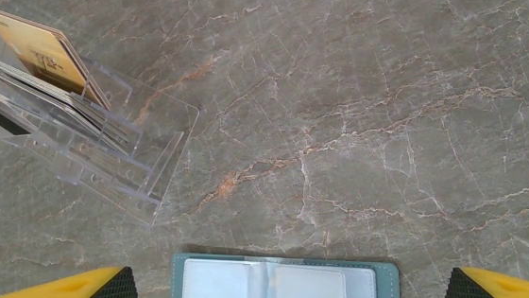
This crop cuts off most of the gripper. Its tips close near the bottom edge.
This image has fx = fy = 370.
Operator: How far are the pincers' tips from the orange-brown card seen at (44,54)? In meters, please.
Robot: roughly 0.215 m
